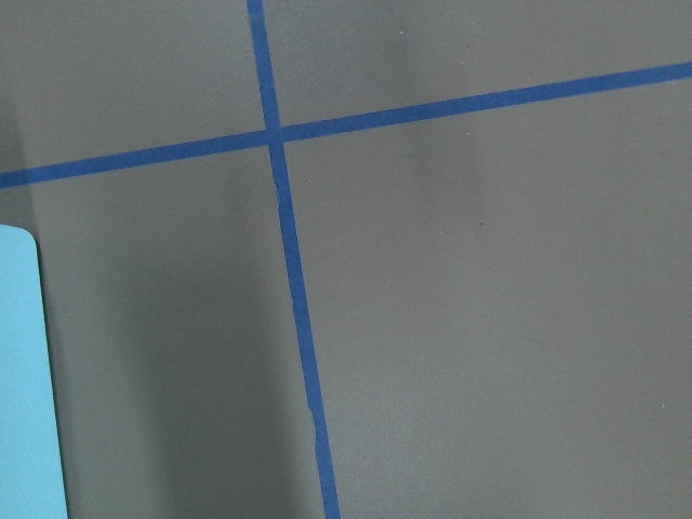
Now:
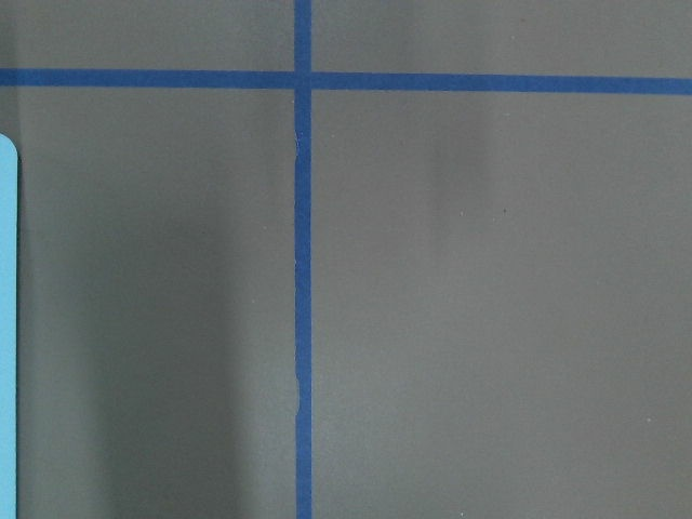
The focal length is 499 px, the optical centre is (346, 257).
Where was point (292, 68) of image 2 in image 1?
[263, 127]
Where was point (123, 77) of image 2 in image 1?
[117, 160]
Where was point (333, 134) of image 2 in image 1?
[309, 179]
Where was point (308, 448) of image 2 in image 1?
[331, 475]
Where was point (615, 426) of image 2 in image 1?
[630, 417]
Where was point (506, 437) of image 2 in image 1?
[521, 441]
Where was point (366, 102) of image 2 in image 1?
[334, 145]
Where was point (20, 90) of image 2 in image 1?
[31, 187]
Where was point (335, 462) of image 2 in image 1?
[359, 485]
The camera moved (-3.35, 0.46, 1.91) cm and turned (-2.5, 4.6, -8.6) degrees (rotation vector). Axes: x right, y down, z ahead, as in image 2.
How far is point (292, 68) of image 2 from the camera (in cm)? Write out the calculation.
Same point in image 1: (263, 127)
Lens distortion: small
With the camera's turn undone = (263, 127) rotated by (2.5, -4.6, 8.6) degrees = (243, 87)
Shift in x = 243 - 292 = -49 px
Pixels from centre = 243 - 346 = -103 px
Depth = (focal length * move right - pixels from centre * move ahead) / shift = (499 * (-3.35) - (-103) * 1.91) / (-49) = (-1671.65 - (-196.73)) / (-49) = -1474.92 / (-49) = 30.1 cm
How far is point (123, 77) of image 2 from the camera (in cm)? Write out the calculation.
Same point in image 1: (117, 160)
Lens distortion: small
With the camera's turn undone = (117, 160) rotated by (2.5, -4.6, 8.6) degrees = (84, 95)
Shift in x = 84 - 123 = -39 px
Pixels from centre = 84 - 346 = -262 px
Depth = (focal length * move right - pixels from centre * move ahead) / shift = (499 * (-3.35) - (-262) * 1.91) / (-39) = (-1671.65 - (-500.42)) / (-39) = -1171.23 / (-39) = 30.0 cm
